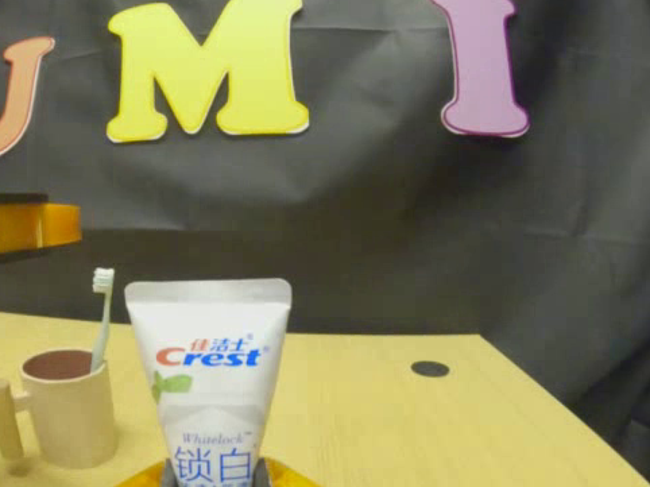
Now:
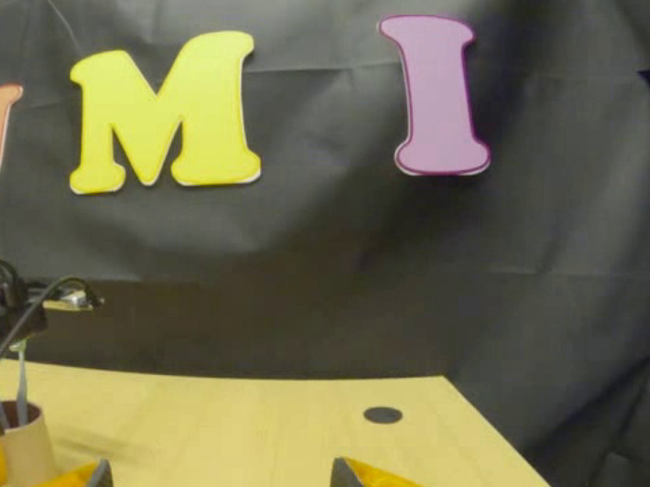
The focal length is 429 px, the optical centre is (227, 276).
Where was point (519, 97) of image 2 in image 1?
[555, 70]
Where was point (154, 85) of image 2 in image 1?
[198, 37]
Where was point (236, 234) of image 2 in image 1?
[283, 183]
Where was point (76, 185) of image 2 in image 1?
[113, 134]
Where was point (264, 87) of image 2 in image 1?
[312, 43]
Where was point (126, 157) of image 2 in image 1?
[168, 106]
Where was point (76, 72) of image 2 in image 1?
[114, 23]
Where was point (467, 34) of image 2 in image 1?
[508, 7]
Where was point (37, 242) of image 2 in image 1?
[70, 191]
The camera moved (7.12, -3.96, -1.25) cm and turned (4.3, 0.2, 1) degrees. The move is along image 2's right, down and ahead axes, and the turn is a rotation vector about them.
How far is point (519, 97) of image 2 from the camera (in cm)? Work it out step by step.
In image 1: (555, 70)
Lens distortion: too large to triangulate
Depth by eye: about 52.4 cm
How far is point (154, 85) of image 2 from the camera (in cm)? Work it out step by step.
In image 1: (198, 37)
Lens distortion: too large to triangulate
Depth by eye: about 71.1 cm
